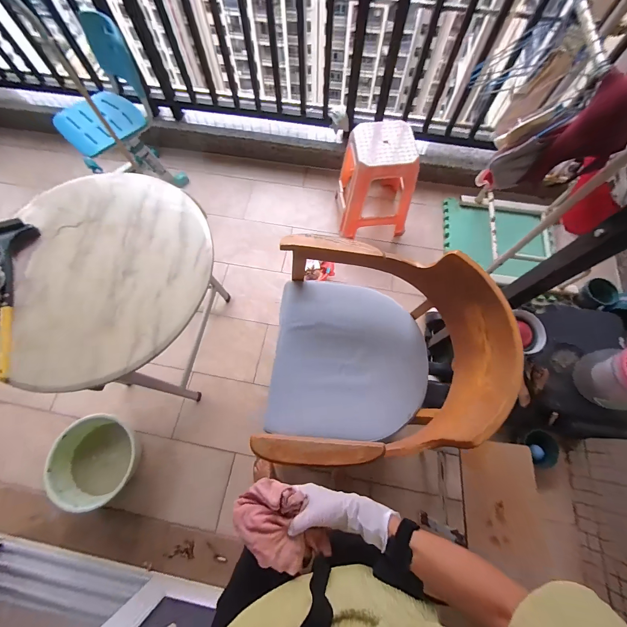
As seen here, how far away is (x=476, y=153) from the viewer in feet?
5.003

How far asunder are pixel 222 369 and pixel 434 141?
1626mm

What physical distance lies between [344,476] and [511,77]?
1775 mm

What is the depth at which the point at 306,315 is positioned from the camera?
1.078 m

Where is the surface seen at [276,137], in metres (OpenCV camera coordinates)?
(-0.221, -1.040, 1.731)

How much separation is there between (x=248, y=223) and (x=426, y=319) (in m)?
1.057

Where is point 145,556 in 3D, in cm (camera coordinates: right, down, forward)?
(-66.9, 96.4, 118.5)

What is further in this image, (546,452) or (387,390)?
(546,452)

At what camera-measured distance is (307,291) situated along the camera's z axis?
1.094 meters

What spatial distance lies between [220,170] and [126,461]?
65.10 inches

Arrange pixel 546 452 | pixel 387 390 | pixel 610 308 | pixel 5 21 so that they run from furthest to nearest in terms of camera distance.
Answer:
pixel 5 21, pixel 610 308, pixel 546 452, pixel 387 390

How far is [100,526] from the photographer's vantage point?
3.963 ft

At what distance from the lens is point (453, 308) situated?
33.37 inches

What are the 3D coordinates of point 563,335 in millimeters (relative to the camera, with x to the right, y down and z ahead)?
(1084, 94, 1289)

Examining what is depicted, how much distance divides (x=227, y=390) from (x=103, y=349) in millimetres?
696

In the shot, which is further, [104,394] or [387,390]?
[104,394]

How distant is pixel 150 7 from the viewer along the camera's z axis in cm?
134.4

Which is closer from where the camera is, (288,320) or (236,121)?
(288,320)

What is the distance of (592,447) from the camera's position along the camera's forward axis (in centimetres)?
110.0

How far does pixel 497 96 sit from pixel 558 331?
3.532ft

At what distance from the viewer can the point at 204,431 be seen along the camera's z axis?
1.333m

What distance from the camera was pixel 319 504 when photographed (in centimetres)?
48.1

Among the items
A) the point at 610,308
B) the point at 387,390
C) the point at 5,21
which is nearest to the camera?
the point at 387,390
